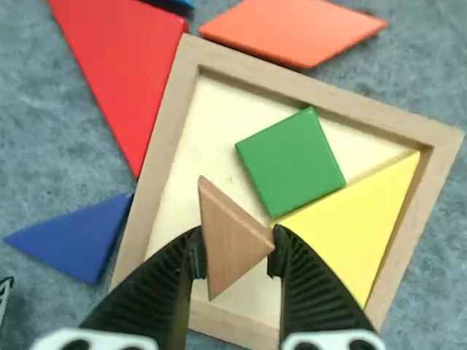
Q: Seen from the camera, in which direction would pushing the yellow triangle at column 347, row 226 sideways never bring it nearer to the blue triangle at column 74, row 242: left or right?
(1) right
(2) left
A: 1
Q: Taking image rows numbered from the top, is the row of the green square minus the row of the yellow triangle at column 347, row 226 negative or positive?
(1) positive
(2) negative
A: 2
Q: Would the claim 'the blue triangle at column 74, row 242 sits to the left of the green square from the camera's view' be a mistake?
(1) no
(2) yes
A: 1
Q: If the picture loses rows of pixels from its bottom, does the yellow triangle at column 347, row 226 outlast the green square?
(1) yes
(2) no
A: 2
